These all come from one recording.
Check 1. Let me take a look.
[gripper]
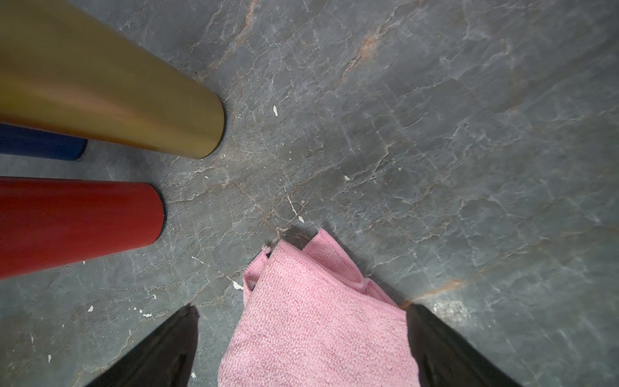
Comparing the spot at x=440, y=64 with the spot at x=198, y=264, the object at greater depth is the spot at x=198, y=264.
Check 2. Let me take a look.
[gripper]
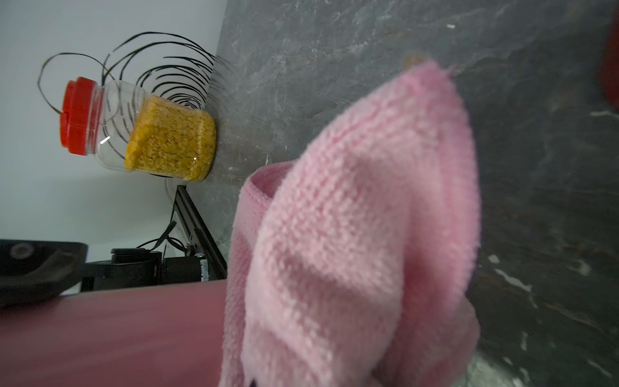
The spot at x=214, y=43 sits 52.9 centimeters from the camera.
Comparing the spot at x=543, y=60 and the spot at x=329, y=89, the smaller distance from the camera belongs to the spot at x=543, y=60.
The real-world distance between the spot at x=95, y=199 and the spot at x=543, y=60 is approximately 72.5 centimeters.
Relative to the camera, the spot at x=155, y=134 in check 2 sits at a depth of 35.1 centimeters.
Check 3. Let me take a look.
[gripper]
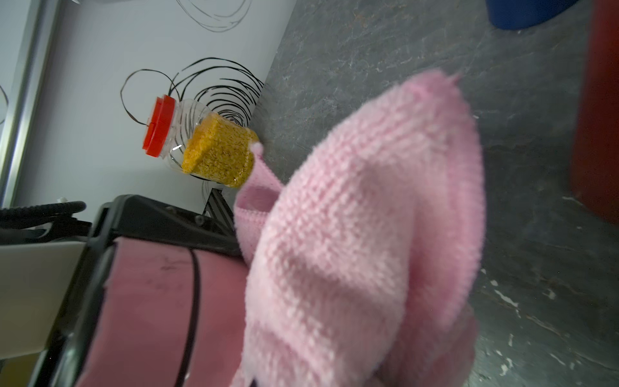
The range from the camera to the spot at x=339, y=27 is 37.5 centimeters.
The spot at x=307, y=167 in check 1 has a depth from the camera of 17.8 centimeters.
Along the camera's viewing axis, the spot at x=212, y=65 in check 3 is 54.9 centimeters out.
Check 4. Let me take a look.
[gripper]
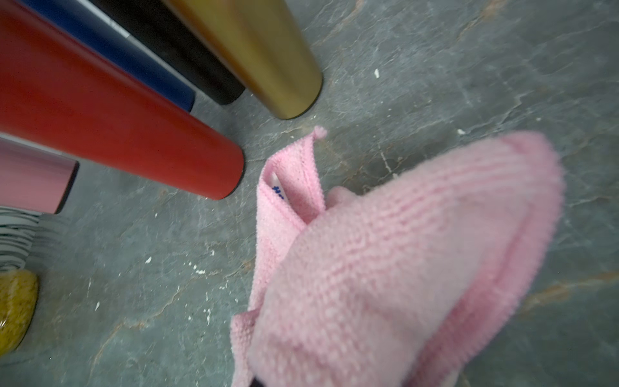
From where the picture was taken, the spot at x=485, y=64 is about 14.9 centimeters away.
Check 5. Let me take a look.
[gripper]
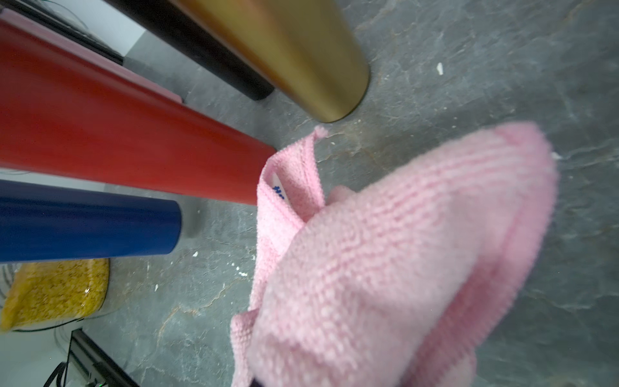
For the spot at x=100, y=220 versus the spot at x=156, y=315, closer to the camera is the spot at x=100, y=220.
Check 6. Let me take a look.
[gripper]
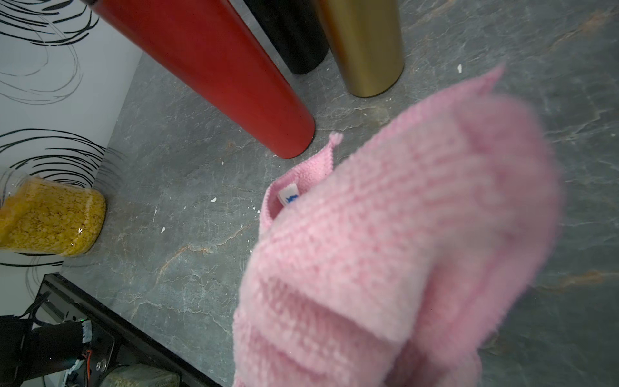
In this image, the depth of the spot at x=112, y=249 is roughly 41.9 centimeters.
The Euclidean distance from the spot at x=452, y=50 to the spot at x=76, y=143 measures 83.3 centimeters.
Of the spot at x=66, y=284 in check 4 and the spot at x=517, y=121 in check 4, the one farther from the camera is the spot at x=66, y=284 in check 4.
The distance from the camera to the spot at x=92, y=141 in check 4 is 13.3 centimeters.
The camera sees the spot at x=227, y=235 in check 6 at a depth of 28.6 centimeters.
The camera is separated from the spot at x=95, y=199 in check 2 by 50.4 centimeters.
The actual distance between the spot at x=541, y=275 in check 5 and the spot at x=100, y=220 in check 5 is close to 33.8 centimeters.
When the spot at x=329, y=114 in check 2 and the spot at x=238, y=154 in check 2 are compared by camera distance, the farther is the spot at x=238, y=154 in check 2.
